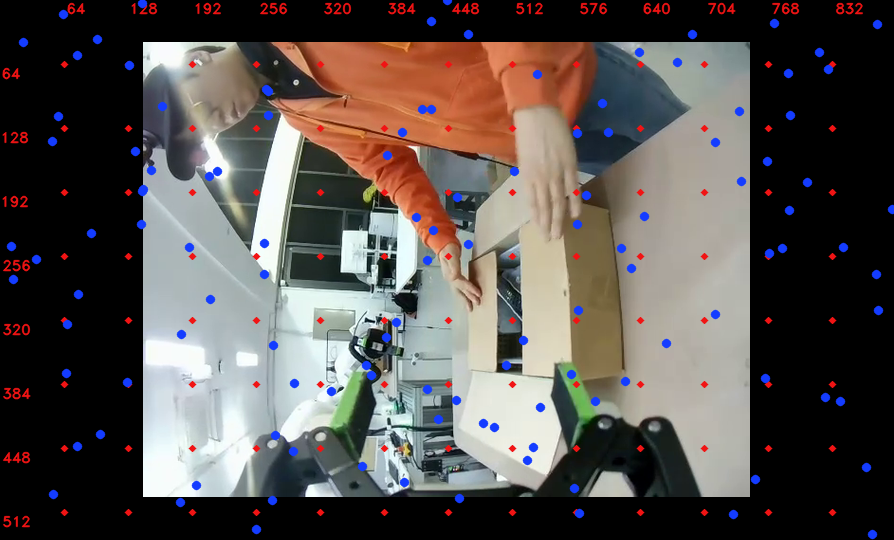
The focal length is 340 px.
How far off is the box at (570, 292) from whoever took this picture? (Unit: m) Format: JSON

{"answer_m": 0.42}

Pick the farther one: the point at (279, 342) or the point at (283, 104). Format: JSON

{"answer": "point at (279, 342)"}

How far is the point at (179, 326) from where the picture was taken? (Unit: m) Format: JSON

{"answer_m": 2.08}

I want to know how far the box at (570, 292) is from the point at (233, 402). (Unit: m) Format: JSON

{"answer_m": 3.77}

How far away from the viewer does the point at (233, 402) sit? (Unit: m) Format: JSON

{"answer_m": 2.99}

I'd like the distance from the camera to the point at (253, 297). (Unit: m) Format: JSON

{"answer_m": 3.86}

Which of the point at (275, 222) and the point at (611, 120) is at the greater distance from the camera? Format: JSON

{"answer": "point at (275, 222)"}

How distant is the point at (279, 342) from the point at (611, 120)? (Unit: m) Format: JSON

{"answer_m": 5.18}

